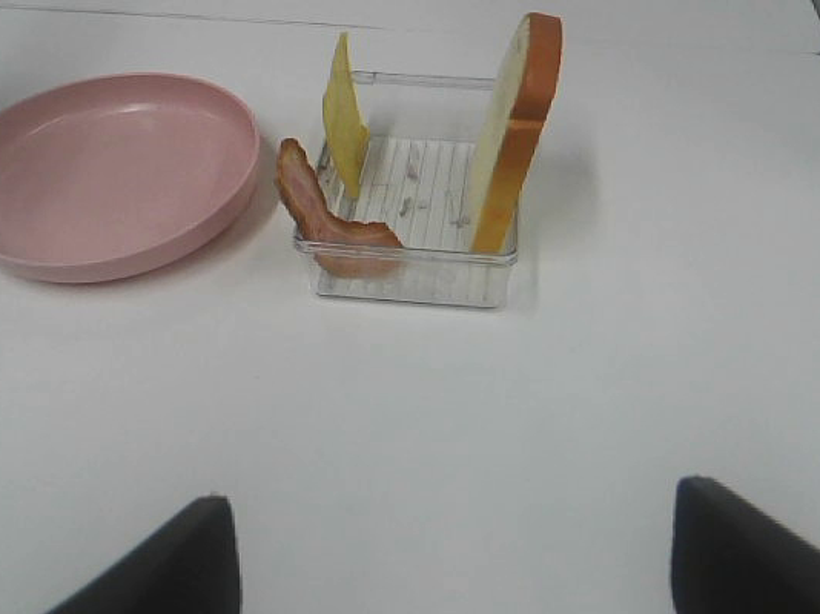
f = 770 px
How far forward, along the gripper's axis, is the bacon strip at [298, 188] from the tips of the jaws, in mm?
344mm
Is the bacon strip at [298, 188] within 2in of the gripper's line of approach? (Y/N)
N
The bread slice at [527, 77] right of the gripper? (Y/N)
Y
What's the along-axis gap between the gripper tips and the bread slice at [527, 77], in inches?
13.1in
